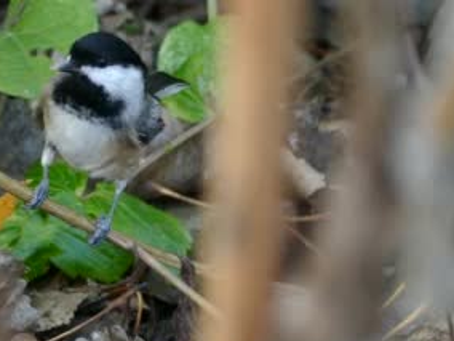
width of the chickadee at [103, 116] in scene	5.1 centimetres
